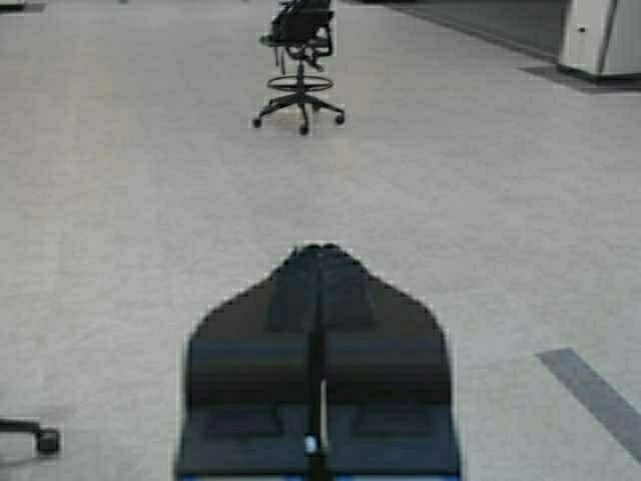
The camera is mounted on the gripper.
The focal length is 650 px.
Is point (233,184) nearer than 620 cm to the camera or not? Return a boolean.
true
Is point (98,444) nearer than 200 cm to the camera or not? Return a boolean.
true
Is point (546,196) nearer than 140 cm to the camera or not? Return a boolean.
false
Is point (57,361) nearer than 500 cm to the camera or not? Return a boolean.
true
